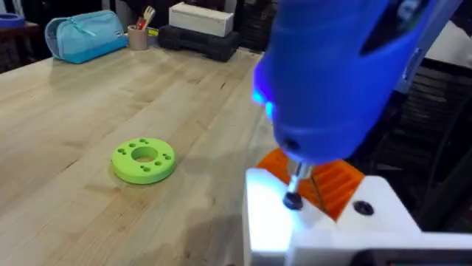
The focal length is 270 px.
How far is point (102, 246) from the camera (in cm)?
28.5
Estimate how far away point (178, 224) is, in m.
0.32
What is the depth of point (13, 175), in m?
0.34
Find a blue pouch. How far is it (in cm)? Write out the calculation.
Position in the image: (85, 35)
Edges: (47, 44), (123, 31)
Size in pixels = sqrt((123 - 47)**2 + (44 - 31)**2) = 77 px
Actual size ~ 18.8 cm
Distance = focal length * actual size / size in pixels = 270 * 18.8 / 77 = 65.9 cm
